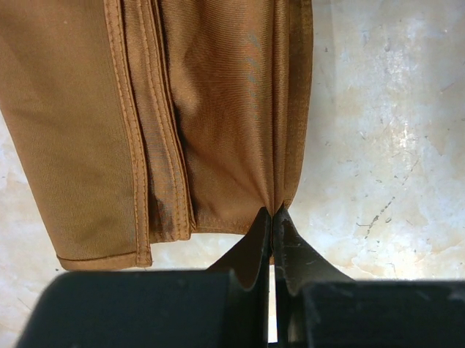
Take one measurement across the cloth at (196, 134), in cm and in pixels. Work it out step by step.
True size ≈ 15.5 cm
Opposite edges: (11, 134), (304, 134)
Size in pixels = 304 - 11 = 293 px
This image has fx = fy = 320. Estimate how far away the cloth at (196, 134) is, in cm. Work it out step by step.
Depth = focal length * true size / size in pixels = 320 * 15.5 / 293 = 16.9 cm
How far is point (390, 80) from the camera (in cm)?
16.1
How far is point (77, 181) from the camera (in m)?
0.175
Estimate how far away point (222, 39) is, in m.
0.148
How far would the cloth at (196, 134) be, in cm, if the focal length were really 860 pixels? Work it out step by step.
Depth = focal length * true size / size in pixels = 860 * 15.5 / 293 = 45.5 cm
